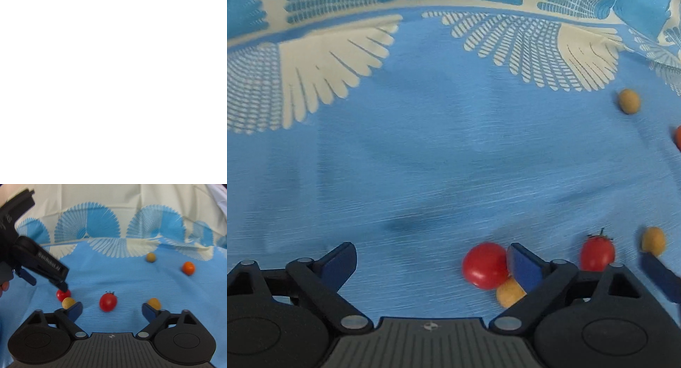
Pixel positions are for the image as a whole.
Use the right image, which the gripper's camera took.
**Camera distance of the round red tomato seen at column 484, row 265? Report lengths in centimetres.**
15.1 cm

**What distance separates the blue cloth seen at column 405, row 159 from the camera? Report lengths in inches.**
7.3 in

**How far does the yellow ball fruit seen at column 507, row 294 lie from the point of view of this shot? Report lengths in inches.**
5.9 in

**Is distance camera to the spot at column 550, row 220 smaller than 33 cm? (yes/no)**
yes

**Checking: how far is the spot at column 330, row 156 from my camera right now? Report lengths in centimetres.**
17.8 cm

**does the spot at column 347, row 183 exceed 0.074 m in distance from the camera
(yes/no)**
yes

